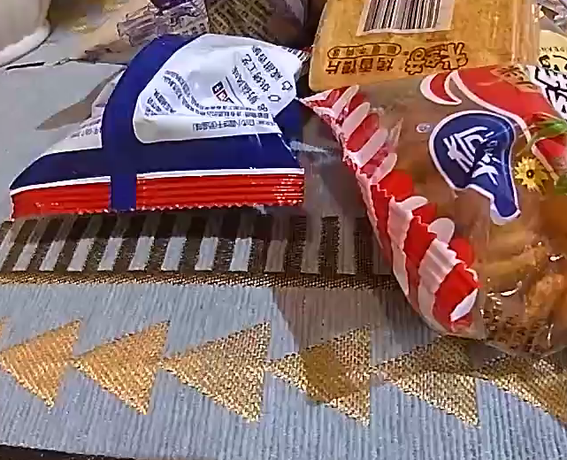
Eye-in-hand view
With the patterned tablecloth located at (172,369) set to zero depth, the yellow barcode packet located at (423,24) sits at 0.038 m.
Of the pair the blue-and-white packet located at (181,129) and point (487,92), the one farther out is the blue-and-white packet located at (181,129).
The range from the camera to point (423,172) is 0.114 m.
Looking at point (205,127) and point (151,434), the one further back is point (205,127).
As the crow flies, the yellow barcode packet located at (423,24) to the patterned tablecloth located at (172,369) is 0.135 m.
